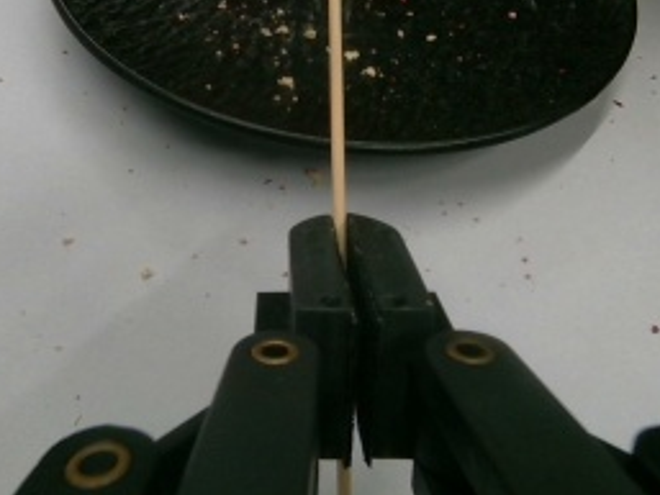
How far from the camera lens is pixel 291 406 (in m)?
0.062

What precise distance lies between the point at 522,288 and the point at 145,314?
0.330 feet

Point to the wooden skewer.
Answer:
[335, 78]

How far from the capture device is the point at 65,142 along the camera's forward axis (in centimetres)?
16.1

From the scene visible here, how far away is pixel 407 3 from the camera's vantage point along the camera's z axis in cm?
20.5

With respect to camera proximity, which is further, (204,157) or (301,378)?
(204,157)

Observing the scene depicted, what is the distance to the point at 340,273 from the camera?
0.087 m

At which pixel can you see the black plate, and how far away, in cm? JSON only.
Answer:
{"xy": [458, 78], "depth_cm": 18.0}

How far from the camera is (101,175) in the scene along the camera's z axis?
15.6 centimetres

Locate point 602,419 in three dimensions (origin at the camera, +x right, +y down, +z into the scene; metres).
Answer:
(0.065, 0.041, 0.140)

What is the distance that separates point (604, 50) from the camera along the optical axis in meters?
0.184

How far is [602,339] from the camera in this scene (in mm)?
152

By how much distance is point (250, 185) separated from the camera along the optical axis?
16.2cm

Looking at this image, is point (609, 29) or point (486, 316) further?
point (609, 29)

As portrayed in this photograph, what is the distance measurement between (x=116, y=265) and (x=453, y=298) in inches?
3.52

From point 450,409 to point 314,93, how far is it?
0.398 feet

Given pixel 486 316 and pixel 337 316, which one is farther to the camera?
pixel 486 316

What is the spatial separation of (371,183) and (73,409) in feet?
0.332

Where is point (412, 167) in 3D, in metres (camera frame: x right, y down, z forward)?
(0.025, -0.025, 0.174)
